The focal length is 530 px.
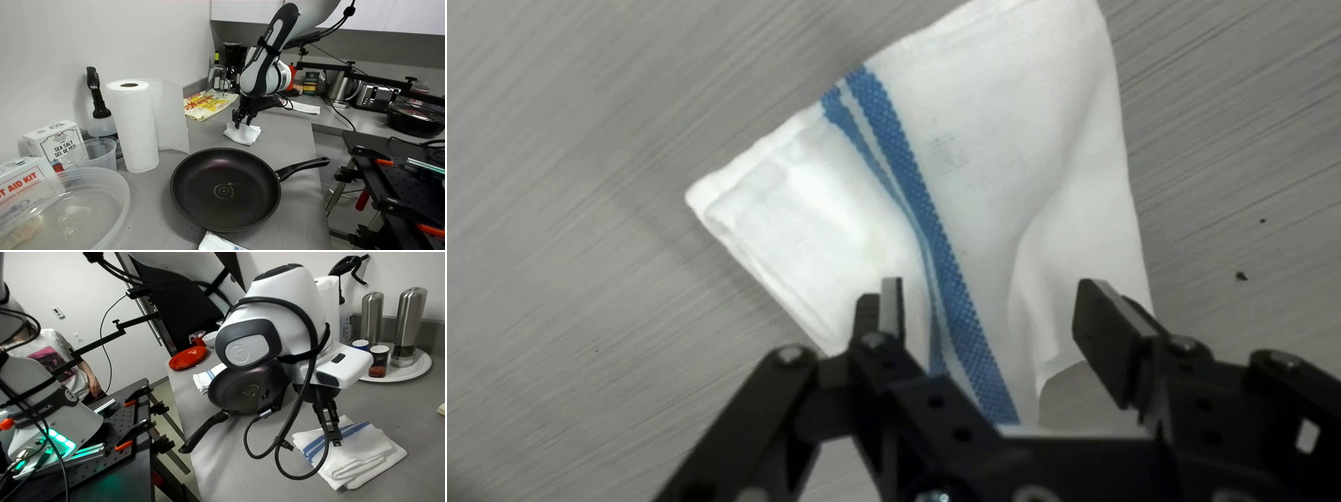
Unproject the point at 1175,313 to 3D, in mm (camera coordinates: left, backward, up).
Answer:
(-119, -226, -26)

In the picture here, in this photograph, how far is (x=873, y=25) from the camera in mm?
175

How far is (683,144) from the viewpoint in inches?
7.88

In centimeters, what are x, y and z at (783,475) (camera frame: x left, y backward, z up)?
(2.0, -9.7, -4.1)

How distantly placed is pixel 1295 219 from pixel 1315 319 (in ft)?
0.170

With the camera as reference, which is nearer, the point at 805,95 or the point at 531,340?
the point at 805,95

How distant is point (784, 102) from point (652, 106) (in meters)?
0.049

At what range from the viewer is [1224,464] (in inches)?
3.17

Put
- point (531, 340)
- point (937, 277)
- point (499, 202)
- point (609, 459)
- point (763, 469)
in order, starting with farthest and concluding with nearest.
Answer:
point (609, 459) → point (531, 340) → point (499, 202) → point (937, 277) → point (763, 469)

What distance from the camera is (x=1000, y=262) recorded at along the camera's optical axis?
0.182 metres

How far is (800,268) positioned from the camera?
0.185 m

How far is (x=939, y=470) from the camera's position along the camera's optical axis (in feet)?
0.274

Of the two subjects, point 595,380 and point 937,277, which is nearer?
point 937,277

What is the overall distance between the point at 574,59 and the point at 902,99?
0.120 m

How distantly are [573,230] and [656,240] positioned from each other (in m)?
0.035

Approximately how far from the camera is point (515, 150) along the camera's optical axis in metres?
0.205

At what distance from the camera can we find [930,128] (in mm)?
164

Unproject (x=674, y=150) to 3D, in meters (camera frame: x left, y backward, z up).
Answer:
(0.084, -0.202, 0.038)

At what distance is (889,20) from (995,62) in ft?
0.132

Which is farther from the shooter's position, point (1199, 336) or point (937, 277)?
point (1199, 336)

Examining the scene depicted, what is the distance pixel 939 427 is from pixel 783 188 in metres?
0.112

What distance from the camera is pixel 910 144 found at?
166 millimetres

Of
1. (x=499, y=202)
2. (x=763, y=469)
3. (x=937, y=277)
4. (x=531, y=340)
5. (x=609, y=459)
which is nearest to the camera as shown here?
(x=763, y=469)
